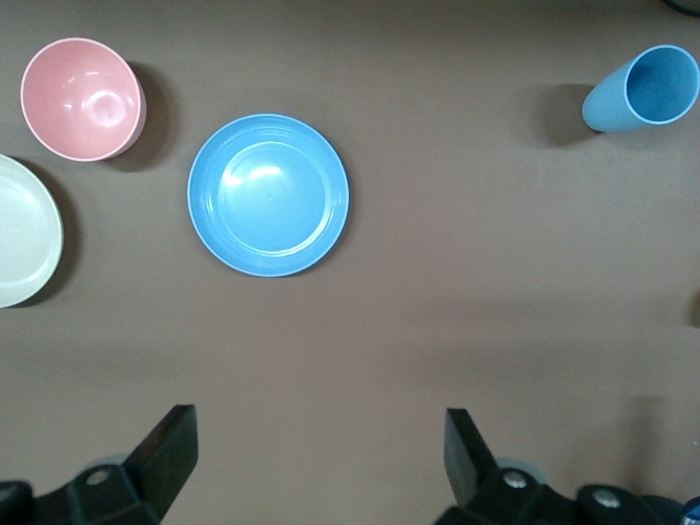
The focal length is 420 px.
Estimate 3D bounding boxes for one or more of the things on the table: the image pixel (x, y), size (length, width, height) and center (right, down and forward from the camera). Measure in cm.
- pink bowl: [80, 98]; [13.7, 12.8, 5.5]; [-30.8, -19.1, 50.7] cm
- blue plate: [268, 196]; [19.6, 19.5, 1.6]; [-10.2, -8.3, 53.8] cm

